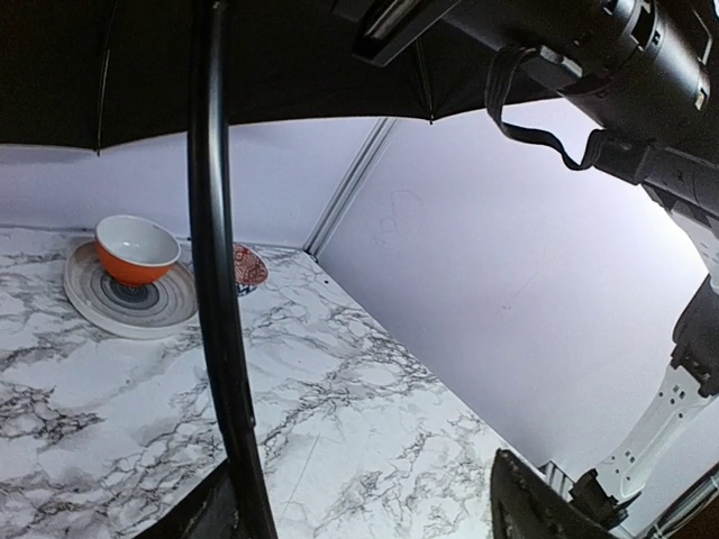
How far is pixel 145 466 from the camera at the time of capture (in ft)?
0.845

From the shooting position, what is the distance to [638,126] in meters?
0.105

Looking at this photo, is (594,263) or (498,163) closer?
(594,263)

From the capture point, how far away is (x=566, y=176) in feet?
2.047

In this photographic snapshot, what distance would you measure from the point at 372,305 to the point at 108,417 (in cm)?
63.3

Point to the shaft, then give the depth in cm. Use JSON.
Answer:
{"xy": [219, 280], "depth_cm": 7.0}

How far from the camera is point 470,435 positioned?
0.574 meters

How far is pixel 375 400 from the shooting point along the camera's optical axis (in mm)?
529

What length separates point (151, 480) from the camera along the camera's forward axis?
25.0 cm

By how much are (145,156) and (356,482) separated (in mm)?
541

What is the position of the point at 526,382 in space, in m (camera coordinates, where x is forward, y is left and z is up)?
(0.664, -0.306, -0.202)

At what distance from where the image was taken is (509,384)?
0.682m

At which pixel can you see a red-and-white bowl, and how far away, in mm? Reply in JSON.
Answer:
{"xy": [135, 248], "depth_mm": 444}

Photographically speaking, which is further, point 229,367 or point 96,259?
point 96,259

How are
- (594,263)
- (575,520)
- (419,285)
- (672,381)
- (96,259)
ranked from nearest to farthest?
(575,520) → (672,381) → (96,259) → (594,263) → (419,285)

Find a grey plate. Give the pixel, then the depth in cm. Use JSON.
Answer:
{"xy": [124, 309], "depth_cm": 38.3}

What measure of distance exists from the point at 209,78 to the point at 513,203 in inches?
27.59

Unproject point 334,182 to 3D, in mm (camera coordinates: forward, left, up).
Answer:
(855, 74, 218)

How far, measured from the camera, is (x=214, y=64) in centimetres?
6.4

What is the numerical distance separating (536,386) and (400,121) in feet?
2.089

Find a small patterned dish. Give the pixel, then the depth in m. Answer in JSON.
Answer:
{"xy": [248, 267], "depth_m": 0.582}
